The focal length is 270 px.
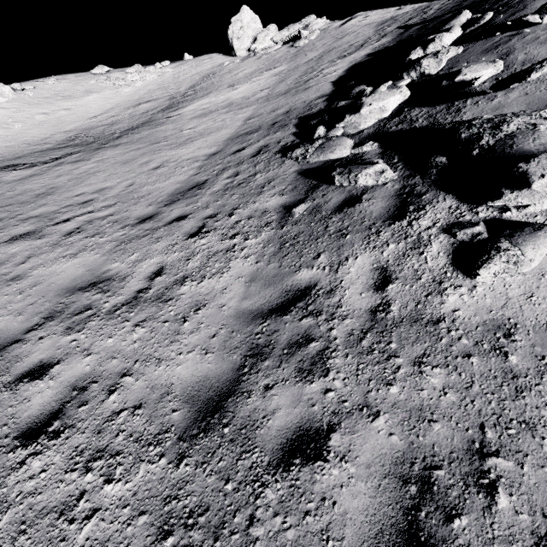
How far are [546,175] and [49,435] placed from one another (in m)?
7.11

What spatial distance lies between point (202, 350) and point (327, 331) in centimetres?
179

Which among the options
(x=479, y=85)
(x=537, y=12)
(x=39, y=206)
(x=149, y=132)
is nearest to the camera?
(x=479, y=85)

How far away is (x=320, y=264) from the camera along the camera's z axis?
4.39 metres

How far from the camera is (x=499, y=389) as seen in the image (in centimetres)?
264

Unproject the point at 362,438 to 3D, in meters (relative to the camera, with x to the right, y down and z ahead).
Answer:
(0.86, 1.58, 2.62)

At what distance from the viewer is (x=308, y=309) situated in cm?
399

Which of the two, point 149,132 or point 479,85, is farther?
point 149,132

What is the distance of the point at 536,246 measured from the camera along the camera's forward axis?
328cm

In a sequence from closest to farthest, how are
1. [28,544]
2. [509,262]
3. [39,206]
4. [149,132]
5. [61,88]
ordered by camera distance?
[28,544]
[509,262]
[39,206]
[149,132]
[61,88]

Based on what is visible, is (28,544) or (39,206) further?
(39,206)

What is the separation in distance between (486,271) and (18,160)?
21776mm

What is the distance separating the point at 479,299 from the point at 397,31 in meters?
17.1

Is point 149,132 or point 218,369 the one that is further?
point 149,132

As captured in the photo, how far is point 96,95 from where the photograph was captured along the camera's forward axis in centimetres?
2458

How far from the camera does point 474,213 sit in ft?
13.1

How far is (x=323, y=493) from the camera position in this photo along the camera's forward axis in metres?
2.38

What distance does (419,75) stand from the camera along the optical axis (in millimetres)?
8023

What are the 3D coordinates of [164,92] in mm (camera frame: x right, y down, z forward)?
(-8984, -14902, 22547)

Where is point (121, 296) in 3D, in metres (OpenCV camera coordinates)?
(-2.85, 0.43, 5.14)

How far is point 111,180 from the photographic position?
1020cm

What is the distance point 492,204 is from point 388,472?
12.2 feet

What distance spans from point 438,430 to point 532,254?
95.1 inches
